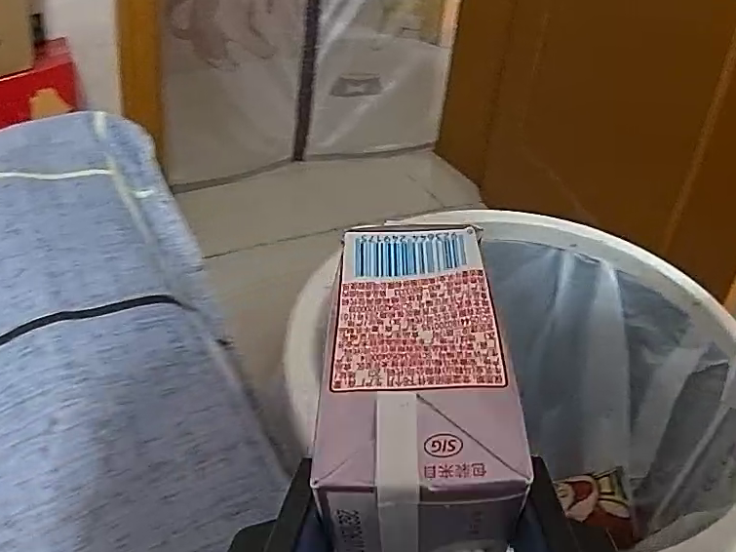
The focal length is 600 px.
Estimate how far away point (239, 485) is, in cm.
19.9
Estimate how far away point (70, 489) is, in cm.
18.0
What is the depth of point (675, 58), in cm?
74.2
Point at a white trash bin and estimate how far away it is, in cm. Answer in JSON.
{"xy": [624, 350], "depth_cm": 36.2}
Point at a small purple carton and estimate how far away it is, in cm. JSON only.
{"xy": [423, 473], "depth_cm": 9.5}
